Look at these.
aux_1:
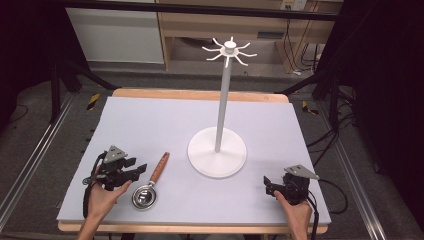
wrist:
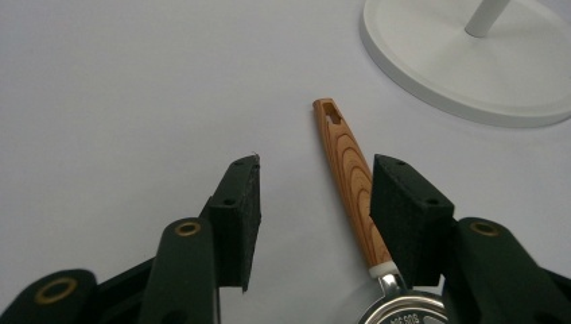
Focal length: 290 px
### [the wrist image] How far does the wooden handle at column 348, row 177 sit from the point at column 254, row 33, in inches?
6.6

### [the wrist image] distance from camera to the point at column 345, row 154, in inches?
6.8

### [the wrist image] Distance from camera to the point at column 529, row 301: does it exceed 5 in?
No

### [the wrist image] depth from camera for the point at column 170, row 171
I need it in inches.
7.1

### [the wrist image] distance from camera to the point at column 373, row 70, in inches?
9.5

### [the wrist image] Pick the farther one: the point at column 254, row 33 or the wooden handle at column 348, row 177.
point at column 254, row 33

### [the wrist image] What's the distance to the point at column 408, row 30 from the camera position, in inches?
10.2

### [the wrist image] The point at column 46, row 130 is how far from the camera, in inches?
7.6

